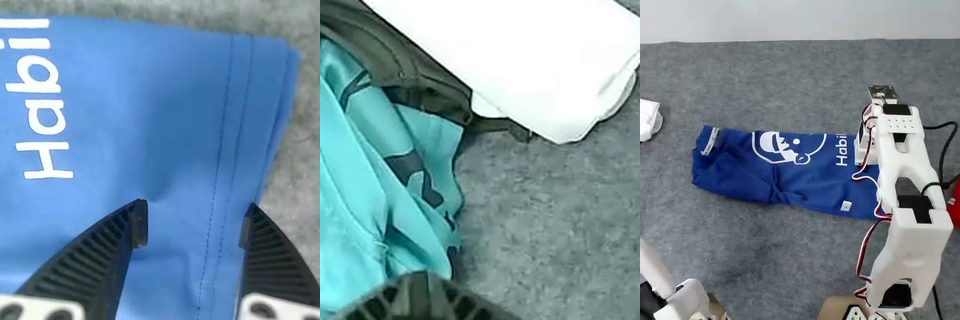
> the depth at the folded white shirt at pixel column 474, row 0?
33.5cm
> distance the point at column 323, row 210 and the point at column 424, row 231
4.8cm
> Estimate the true distance between the folded white shirt at pixel column 474, row 0 and the point at column 344, row 236.
12.5cm
> Is the point at column 323, row 210 in excess of 21cm from the lens?
Yes
> The point at column 439, row 203 from the point at column 416, row 209, distance?
2.6cm
> what is distance of the point at column 416, row 209 to the camera
31.0cm
